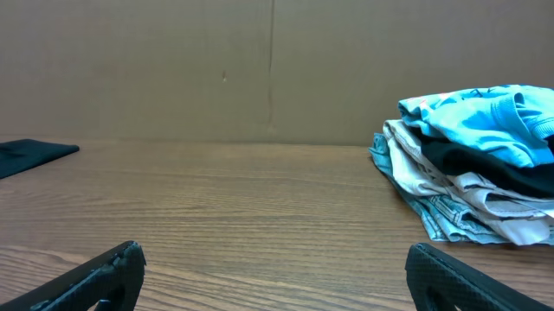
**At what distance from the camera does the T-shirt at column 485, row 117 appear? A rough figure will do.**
32 cm or so.

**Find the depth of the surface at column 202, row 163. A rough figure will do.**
58 cm, roughly.

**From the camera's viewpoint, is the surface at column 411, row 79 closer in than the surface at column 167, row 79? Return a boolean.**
True

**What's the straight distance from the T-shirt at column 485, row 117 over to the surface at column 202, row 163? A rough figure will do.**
approx 47 cm

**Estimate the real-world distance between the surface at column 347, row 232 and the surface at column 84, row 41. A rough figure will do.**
The distance is about 68 cm.

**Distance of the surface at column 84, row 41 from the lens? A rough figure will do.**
It's about 62 cm away.

